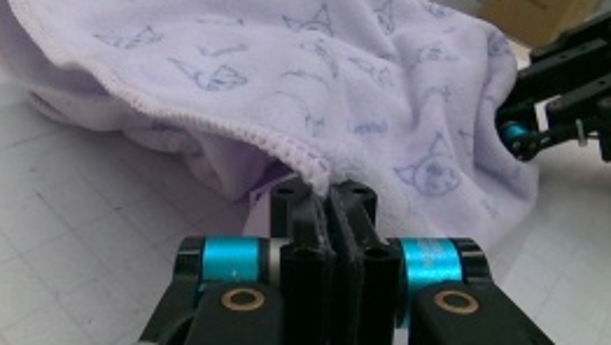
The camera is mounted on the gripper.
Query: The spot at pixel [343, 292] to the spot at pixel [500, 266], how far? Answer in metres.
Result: It comes to 0.170 metres.
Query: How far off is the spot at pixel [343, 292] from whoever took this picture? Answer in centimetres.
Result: I'd say 8.2 centimetres.
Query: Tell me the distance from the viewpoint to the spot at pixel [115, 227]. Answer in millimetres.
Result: 187 millimetres, roughly.
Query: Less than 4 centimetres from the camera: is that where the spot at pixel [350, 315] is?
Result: No
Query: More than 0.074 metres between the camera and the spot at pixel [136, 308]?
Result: Yes
